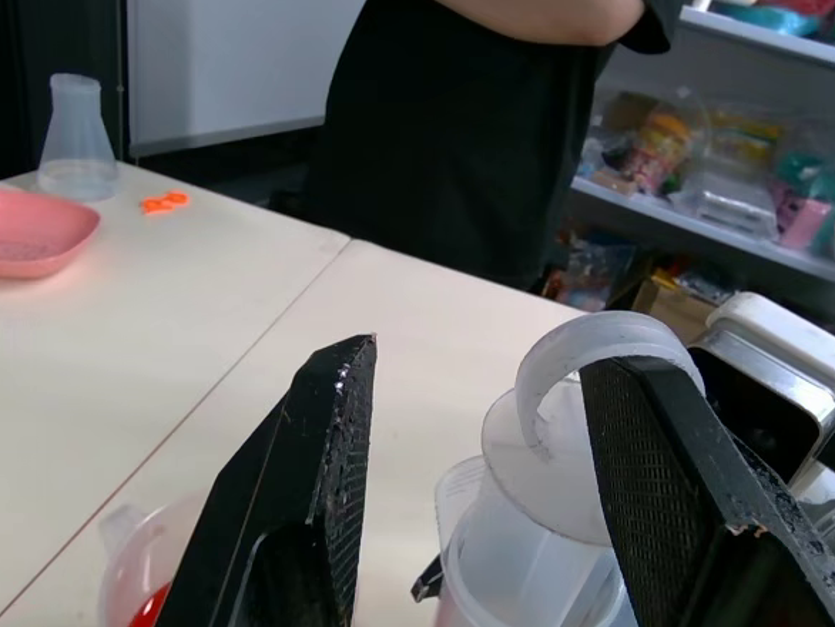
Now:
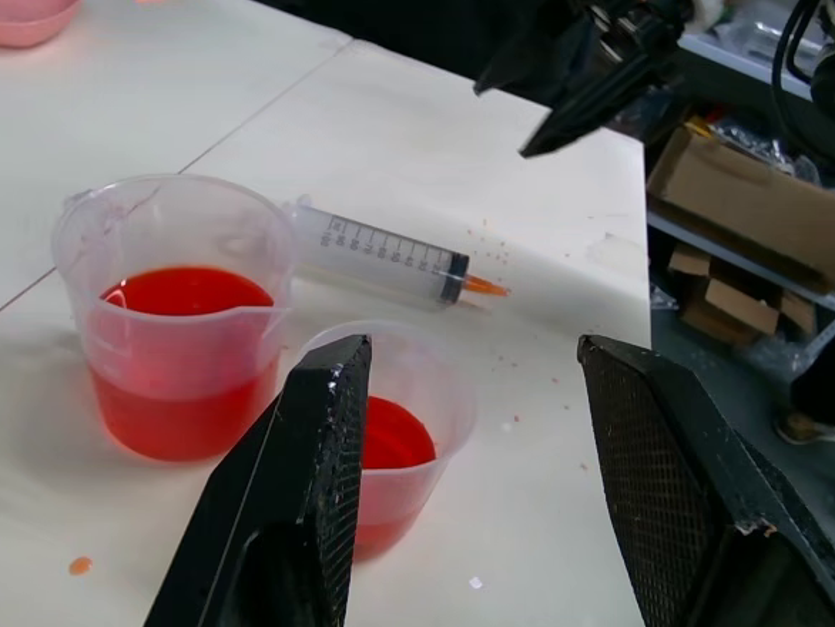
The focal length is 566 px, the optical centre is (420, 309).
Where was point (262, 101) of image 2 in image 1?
[272, 317]
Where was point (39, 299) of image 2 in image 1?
[50, 595]
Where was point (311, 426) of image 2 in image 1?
on the gripper
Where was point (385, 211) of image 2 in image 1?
[404, 436]
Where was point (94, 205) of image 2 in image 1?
[143, 530]
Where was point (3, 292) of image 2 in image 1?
[10, 590]
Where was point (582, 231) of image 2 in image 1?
hidden
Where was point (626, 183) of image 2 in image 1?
hidden
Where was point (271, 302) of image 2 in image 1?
hidden
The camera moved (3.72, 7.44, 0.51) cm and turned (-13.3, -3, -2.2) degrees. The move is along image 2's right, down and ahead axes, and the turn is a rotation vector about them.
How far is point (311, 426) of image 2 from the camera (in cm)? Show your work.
Same point in image 1: it moves with the camera, so can't triangulate
Depth by eye ≈ 6.9 cm
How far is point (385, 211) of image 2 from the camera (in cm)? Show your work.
Same point in image 1: (404, 436)
Lens distortion: small
With the camera's turn undone = (404, 436) rotated by (13.3, 3, 2.2) degrees = (432, 302)
Disparity in y = 302 − 211 = 91 px
Pixels from centre = 302 − 309 = -7 px
Depth = (focal length × move down − pixels from centre × move ahead) / disparity = (566 × 7.44 − (-7) × 0.51) / 91 = (4211.04 − (-3.57)) / 91 = 4214.61 / 91 = 46.3 cm
